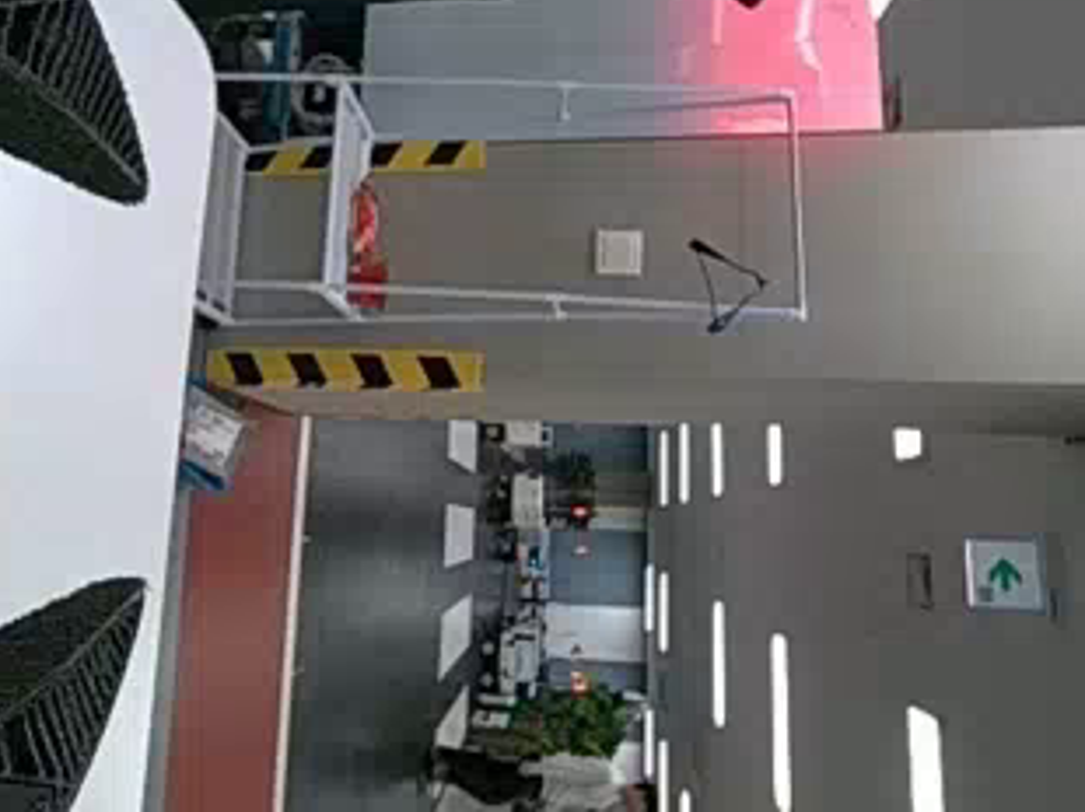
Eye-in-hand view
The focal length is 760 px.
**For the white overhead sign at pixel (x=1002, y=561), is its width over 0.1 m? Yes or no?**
Yes

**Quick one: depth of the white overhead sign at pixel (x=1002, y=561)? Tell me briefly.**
The camera sees the white overhead sign at pixel (x=1002, y=561) at a depth of 2.569 m.

